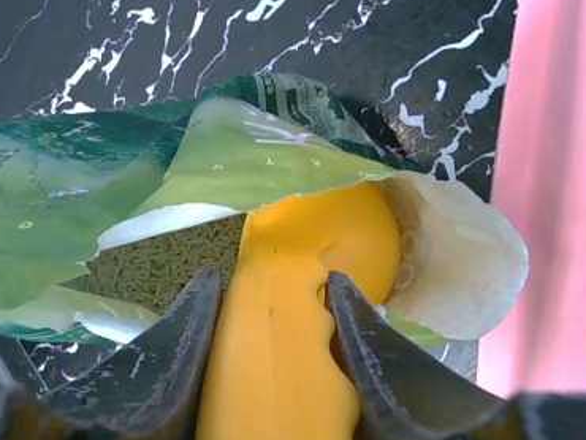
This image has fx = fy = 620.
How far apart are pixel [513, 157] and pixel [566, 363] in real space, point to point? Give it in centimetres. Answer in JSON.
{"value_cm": 7.9}
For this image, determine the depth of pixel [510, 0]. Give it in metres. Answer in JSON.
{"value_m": 0.304}
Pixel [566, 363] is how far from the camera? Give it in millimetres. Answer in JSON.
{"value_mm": 177}
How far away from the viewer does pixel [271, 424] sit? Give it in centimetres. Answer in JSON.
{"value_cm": 8.2}
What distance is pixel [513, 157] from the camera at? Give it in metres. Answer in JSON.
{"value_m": 0.225}
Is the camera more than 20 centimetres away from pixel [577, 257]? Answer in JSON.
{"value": false}
